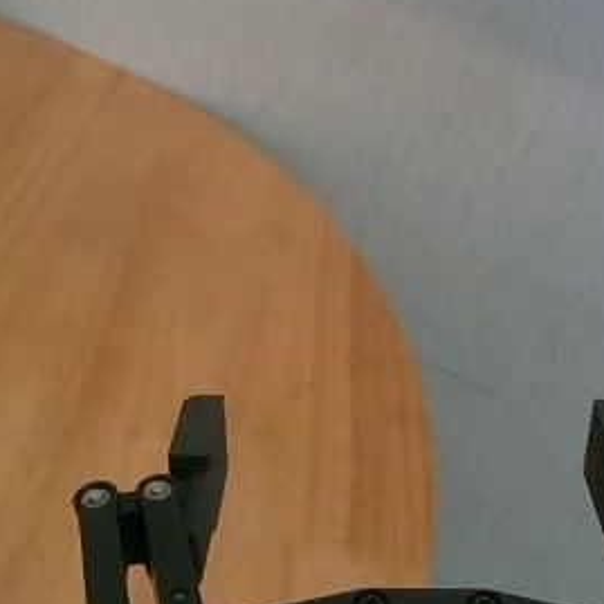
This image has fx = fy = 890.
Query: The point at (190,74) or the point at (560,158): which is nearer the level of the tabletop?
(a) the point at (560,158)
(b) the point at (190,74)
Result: b
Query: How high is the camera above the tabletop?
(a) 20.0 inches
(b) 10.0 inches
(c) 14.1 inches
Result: b
